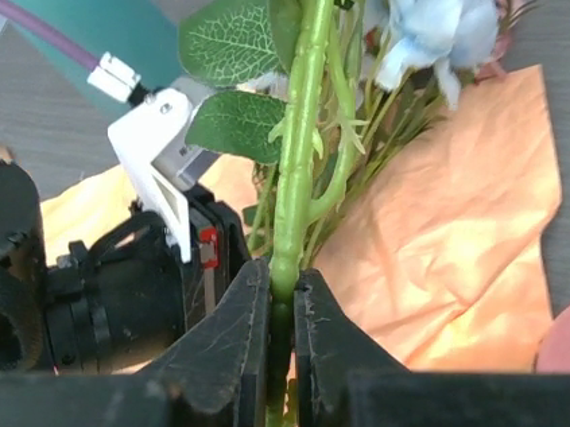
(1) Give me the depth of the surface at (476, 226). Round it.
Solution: 0.38 metres
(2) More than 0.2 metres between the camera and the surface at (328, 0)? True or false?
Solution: False
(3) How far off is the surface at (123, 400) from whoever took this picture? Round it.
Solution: 0.04 metres
